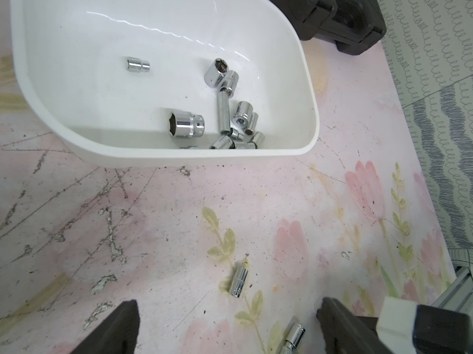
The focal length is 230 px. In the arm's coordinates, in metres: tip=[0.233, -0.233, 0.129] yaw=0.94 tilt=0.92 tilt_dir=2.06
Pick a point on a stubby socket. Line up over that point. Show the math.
Stubby socket: at (185, 124)
Spot straight below the gripper: (162, 290)
Error right in the picture ≈ 0.003 m
Error up in the picture ≈ 0.137 m
Picture right, in the arm's axes = (cos(yaw), sin(yaw)) = (cos(0.94), sin(0.94)) = (0.590, 0.808)
Picture up, in the arm's axes = (-sin(yaw), cos(yaw)) = (-0.808, 0.590)
Move = error right × picture right + error up × picture up = 0.003 × (0.590, 0.808) + 0.137 × (-0.808, 0.590) = (-0.109, 0.083) m
Target = tip + move = (0.233, -0.233) + (-0.109, 0.083) = (0.124, -0.150) m
Distance to move = √((-0.109)² + 0.083²) = 0.137 m
Lined up already (within 0.02 m)? 0.137 ≥ 0.02, so no
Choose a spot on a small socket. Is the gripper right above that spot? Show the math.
Small socket: at (243, 111)
Spot straight below the gripper: (162, 290)
Error right in the picture ≈ 0.069 m
Error up in the picture ≈ 0.175 m
Picture right, in the arm's axes = (cos(yaw), sin(yaw)) = (cos(0.94), sin(0.94)) = (0.590, 0.808)
Picture up, in the arm's axes = (-sin(yaw), cos(yaw)) = (-0.808, 0.590)
Move = error right × picture right + error up × picture up = 0.069 × (0.590, 0.808) + 0.175 × (-0.808, 0.590) = (-0.101, 0.159) m
Target = tip + move = (0.233, -0.233) + (-0.101, 0.159) = (0.132, -0.074) m
Distance to move = √((-0.101)² + 0.159²) = 0.188 m
Lined up (within 0.02 m)? 0.188 ≥ 0.02, so no
